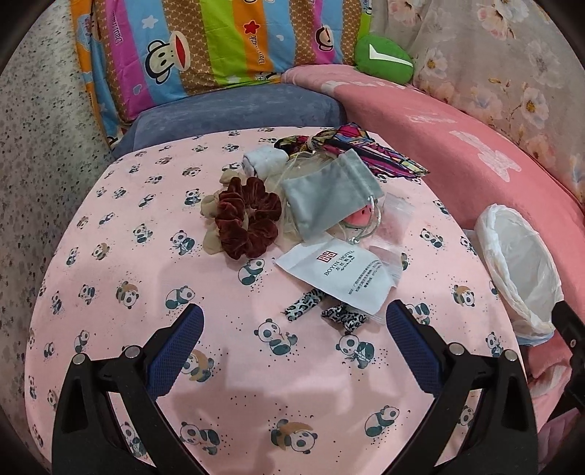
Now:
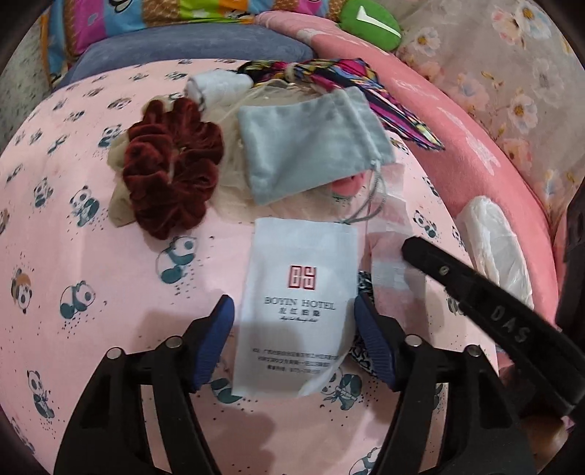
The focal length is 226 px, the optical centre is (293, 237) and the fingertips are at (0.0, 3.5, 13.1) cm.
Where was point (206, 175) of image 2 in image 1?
[270, 228]
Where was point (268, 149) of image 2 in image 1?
[306, 205]
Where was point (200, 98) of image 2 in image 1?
[253, 170]
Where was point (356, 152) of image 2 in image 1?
[357, 195]
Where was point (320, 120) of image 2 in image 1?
[333, 179]
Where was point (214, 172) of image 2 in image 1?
[276, 226]
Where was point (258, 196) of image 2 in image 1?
[304, 236]
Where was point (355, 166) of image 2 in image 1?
[358, 204]
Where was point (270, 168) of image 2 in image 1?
[309, 217]
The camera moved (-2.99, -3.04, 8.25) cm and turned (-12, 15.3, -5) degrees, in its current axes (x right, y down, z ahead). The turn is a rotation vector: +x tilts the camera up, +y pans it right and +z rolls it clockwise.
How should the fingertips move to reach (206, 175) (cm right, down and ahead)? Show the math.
In image 1: (270, 228)
Lens distortion: too large to triangulate
Estimated depth ≈ 12.7 cm
Right of the camera ≈ -5.3 cm
Down from the camera ≈ -3.8 cm
Offset = (right, down, depth) - fingertips = (-5.3, -3.8, 12.7) - (0.0, 3.5, 13.1) = (-5.3, -7.3, -0.4) cm
Is that point where the fingertips would close? no
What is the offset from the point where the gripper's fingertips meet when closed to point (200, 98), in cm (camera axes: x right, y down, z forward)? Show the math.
In image 1: (253, 170)
Lens distortion: too large to triangulate
Estimated depth ≈ 15.6 cm
Right of the camera ≈ -8.1 cm
Down from the camera ≈ -12.0 cm
Offset = (right, down, depth) - fingertips = (-8.1, -12.0, 15.6) - (0.0, 3.5, 13.1) = (-8.1, -15.5, 2.5) cm
Is that point where the fingertips would close? no
